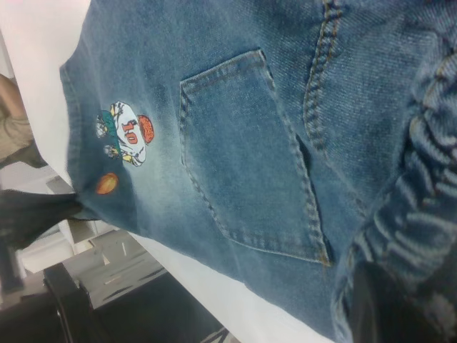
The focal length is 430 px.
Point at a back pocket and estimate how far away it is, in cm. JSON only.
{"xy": [243, 162], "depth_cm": 27.4}
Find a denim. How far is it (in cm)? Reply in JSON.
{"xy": [278, 126], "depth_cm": 23.1}
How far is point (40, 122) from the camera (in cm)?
78.0
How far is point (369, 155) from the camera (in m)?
0.178
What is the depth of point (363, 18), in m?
0.166
